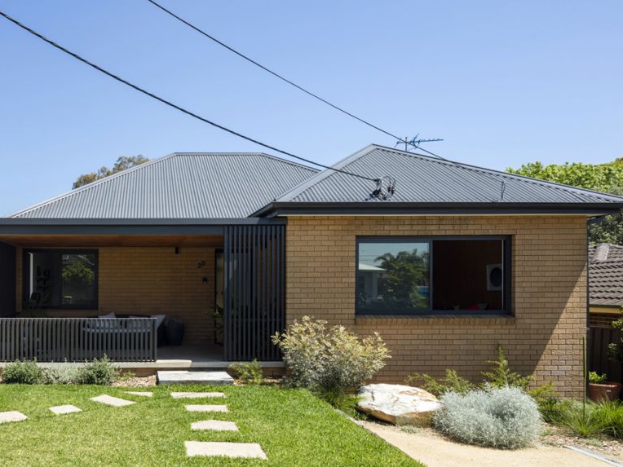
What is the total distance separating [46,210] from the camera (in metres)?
14.8

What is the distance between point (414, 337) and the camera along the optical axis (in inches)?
486

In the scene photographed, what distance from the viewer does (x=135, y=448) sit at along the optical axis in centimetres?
740

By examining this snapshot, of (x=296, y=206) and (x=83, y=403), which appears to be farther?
(x=296, y=206)

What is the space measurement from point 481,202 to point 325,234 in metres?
2.82

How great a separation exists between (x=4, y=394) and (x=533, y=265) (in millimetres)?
9169

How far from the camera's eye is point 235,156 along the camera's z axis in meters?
19.4

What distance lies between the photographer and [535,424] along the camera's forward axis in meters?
9.72

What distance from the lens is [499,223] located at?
41.1ft

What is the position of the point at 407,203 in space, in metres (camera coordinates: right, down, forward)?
(1.69, -0.53, 12.04)

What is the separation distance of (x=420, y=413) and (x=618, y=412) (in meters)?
3.12

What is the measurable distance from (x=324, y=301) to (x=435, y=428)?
320 cm

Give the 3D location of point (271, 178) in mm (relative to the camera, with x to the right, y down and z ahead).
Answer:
(-1055, -1427, 17800)

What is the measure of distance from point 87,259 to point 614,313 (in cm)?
1280

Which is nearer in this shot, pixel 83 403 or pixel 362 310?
pixel 83 403

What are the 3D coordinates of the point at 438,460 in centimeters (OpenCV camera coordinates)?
(151, 270, 812)

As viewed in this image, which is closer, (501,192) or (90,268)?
(501,192)

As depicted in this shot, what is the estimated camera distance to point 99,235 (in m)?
12.4

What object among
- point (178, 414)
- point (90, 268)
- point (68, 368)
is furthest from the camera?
point (90, 268)

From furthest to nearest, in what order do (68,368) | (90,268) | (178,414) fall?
(90,268) → (68,368) → (178,414)

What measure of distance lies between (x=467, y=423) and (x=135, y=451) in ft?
15.3

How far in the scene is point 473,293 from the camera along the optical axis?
47.8ft

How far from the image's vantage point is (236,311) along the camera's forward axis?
41.2ft
